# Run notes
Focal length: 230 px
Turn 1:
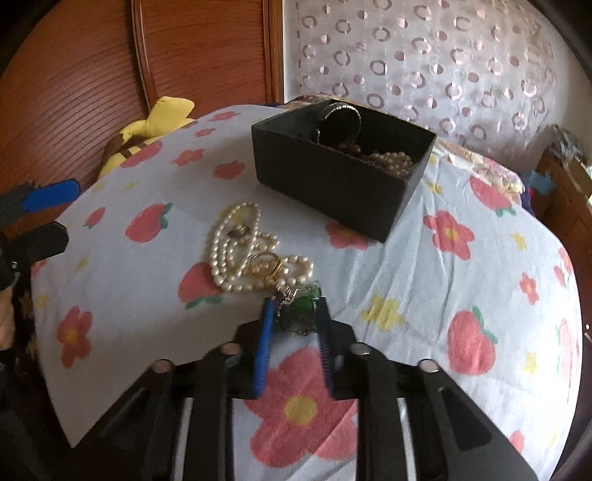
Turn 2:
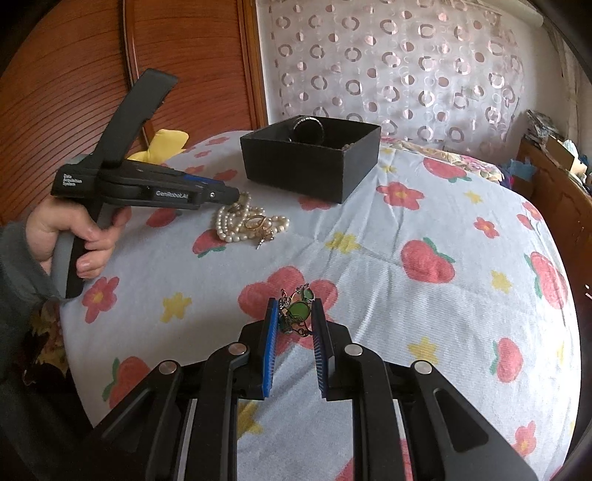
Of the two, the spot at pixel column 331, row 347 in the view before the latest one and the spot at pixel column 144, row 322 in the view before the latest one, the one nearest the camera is the spot at pixel column 331, row 347 in the view before the latest one.
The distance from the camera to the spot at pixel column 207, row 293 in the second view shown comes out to 156 mm.
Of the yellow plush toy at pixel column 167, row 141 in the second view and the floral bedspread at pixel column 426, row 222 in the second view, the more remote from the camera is the yellow plush toy.
